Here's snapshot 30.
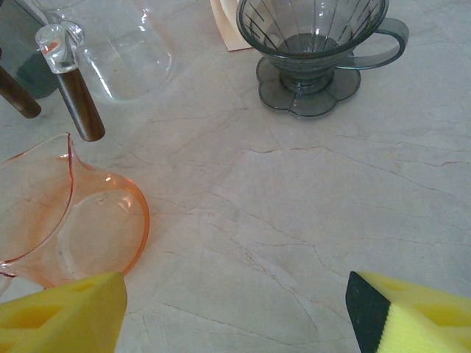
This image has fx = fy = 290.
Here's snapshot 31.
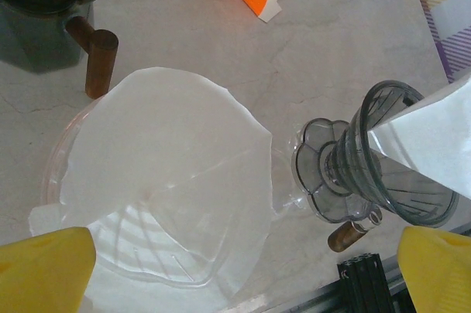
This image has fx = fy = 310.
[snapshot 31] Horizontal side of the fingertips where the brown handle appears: right
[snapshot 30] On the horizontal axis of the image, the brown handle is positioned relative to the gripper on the left.
